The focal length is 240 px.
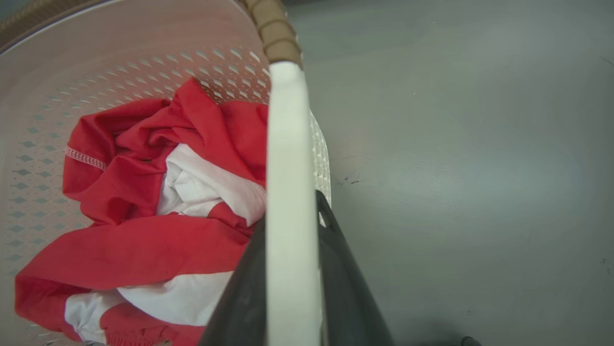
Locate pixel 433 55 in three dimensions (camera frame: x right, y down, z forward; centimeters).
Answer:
(15.8, -17.2, 29.4)

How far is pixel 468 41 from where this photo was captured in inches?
11.88

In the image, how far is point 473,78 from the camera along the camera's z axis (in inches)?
11.41

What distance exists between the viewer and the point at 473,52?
29.8 centimetres

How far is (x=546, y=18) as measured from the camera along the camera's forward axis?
0.290 meters

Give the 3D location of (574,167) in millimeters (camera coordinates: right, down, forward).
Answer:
(312, -28, 262)

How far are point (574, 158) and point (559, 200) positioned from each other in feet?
0.187

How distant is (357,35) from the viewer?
0.997 feet

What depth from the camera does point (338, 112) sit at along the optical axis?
0.964ft

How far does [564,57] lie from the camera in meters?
0.283

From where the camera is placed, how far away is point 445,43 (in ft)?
0.983

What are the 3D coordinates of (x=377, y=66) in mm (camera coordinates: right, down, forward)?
(89, -159, 298)

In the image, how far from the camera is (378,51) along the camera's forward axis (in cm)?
30.0
